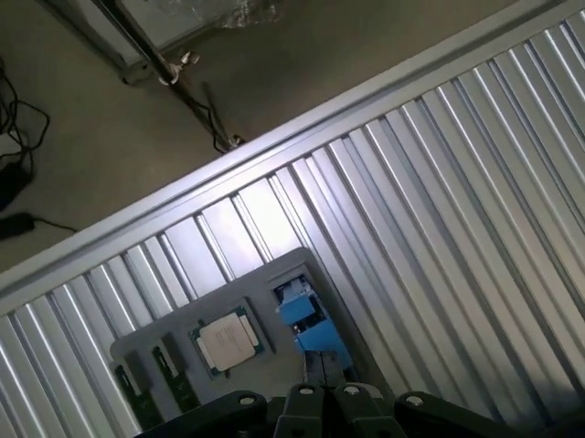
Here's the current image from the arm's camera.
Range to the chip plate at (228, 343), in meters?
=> 0.306 meters
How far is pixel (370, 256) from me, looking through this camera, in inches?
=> 13.2 inches
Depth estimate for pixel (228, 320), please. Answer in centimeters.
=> 30.9 centimeters
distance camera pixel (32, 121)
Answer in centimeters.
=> 120.8 centimeters
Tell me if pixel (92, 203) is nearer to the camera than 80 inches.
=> Yes
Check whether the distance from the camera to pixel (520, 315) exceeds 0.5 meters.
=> No
